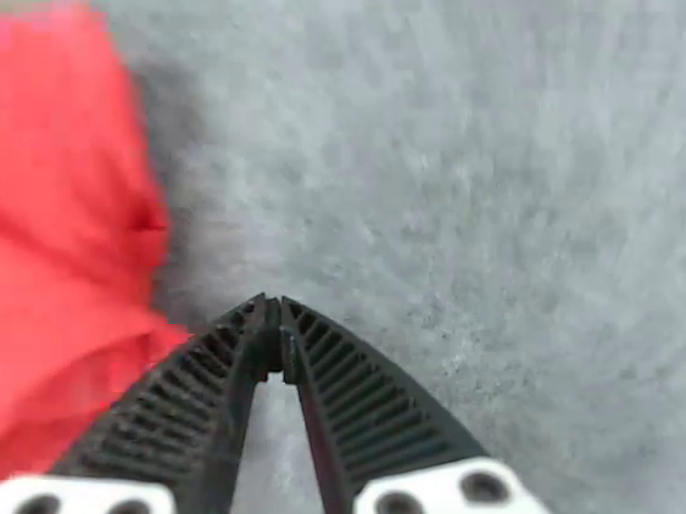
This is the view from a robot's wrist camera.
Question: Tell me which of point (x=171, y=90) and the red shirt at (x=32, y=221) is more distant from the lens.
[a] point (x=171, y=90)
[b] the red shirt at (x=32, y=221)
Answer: a

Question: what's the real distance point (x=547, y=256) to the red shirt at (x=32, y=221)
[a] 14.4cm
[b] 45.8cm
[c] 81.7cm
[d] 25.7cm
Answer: a

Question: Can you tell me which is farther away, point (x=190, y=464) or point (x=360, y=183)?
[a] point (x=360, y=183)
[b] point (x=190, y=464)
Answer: a

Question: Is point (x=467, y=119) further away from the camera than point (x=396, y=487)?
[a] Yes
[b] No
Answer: a

